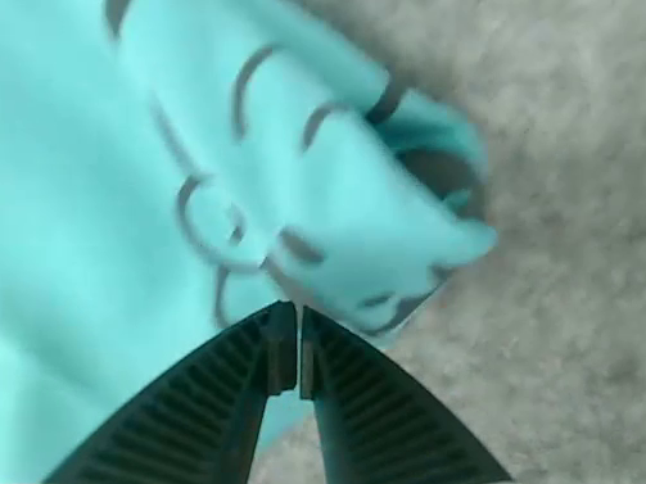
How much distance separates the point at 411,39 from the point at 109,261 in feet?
0.306

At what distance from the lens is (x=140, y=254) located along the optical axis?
0.150m

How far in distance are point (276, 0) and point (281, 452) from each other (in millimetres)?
142

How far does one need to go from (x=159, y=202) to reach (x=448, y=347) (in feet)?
0.305

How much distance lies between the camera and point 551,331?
0.558ft

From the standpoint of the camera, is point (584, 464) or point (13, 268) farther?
point (584, 464)

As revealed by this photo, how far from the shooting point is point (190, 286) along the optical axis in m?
0.152

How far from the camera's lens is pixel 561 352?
17.3 cm

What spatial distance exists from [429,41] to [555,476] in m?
0.152

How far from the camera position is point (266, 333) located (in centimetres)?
11.9

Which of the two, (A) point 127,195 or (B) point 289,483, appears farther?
(B) point 289,483

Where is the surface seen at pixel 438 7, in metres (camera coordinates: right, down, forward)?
(0.026, -0.052, 0.128)

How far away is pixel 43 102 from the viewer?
0.132 meters

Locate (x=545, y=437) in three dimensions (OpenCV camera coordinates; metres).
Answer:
(0.071, 0.062, 0.190)

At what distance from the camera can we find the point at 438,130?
0.127 meters

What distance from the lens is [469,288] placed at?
0.537 feet

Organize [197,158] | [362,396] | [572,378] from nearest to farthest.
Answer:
[362,396] < [197,158] < [572,378]
